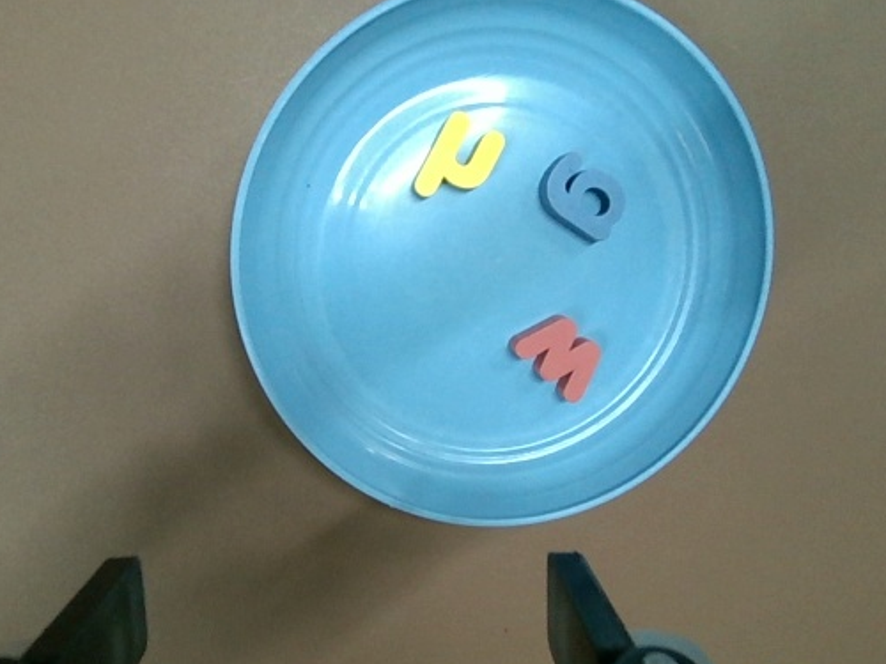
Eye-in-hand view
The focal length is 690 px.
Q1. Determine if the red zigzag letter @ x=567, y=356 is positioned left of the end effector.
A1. no

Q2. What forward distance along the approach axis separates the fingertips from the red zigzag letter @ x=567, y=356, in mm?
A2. 106 millimetres

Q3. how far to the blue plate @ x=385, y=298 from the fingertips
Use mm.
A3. 116 millimetres

